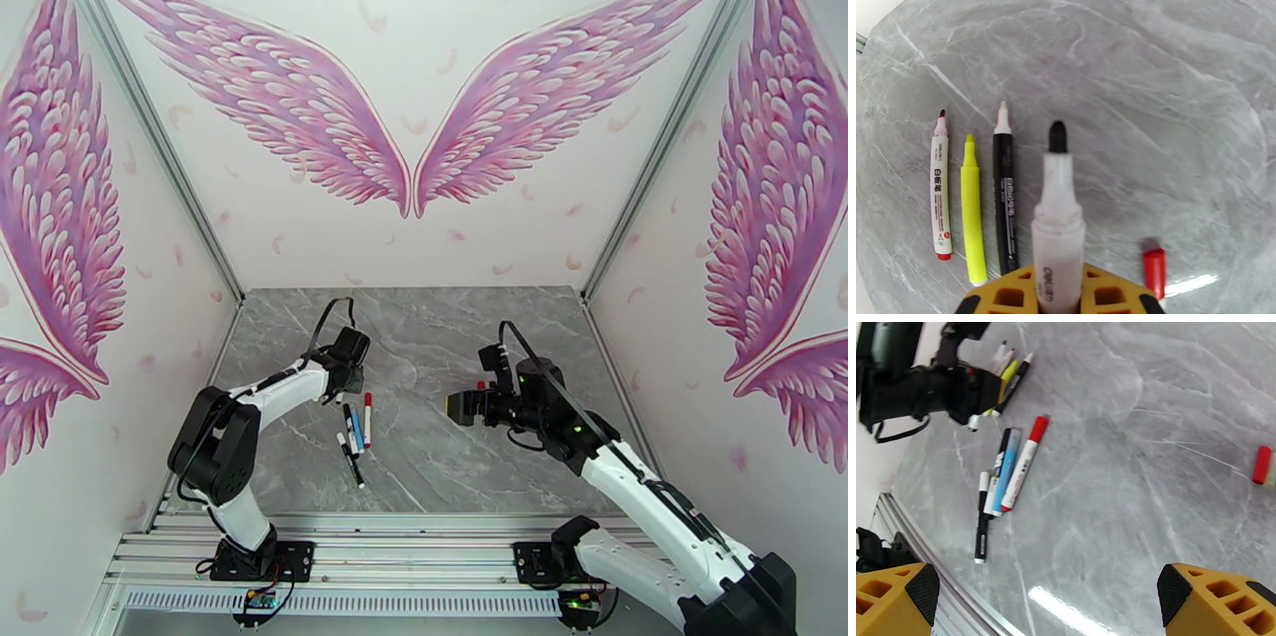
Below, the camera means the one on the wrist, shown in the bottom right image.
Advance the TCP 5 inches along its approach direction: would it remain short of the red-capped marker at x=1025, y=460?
yes
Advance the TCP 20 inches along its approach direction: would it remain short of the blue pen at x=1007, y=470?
no
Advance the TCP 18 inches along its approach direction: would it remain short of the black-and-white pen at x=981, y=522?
no
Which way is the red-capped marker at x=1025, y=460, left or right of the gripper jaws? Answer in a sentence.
Aligning the TCP with the red-capped marker at x=1025, y=460 requires a shift to the left.
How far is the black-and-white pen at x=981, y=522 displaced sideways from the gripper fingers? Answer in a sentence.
To be in line with the black-and-white pen at x=981, y=522, the fingertips should slide 0.098 metres to the left.
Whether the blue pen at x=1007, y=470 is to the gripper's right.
no
